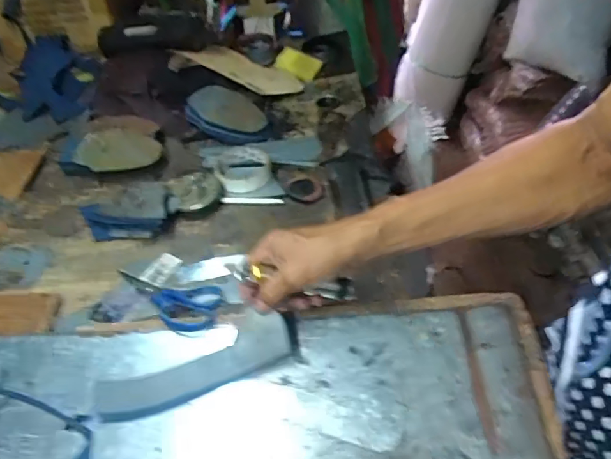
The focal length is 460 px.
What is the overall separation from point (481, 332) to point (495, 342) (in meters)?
0.02

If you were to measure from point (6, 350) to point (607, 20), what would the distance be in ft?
5.83

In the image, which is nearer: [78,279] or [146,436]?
[146,436]

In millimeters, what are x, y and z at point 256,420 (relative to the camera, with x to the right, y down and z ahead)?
(-48, 185, 449)

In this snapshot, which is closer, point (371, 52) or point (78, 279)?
point (78, 279)

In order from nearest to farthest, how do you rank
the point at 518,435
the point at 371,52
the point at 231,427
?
1. the point at 518,435
2. the point at 231,427
3. the point at 371,52

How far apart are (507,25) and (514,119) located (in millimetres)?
388

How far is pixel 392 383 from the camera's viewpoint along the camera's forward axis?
0.45m

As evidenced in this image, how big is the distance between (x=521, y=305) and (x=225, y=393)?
32.0 centimetres

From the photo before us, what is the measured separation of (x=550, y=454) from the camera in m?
0.40

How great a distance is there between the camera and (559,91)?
5.401ft

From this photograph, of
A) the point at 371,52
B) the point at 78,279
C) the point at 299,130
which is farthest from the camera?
the point at 371,52

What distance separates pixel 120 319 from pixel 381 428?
0.33m

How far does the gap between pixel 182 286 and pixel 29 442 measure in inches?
8.82

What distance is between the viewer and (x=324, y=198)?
66.5 cm

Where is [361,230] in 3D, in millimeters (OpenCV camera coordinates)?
(51, 1, 422)

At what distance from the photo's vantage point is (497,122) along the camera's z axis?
1753mm

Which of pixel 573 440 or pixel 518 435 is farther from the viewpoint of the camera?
pixel 518 435

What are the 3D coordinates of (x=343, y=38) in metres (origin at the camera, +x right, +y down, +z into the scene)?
(0.087, -0.435, 1.059)

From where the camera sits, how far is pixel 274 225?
0.63 meters

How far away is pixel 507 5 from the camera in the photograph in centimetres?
179.9

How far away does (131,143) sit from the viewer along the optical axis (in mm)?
769

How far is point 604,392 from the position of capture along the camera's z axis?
11.92 inches
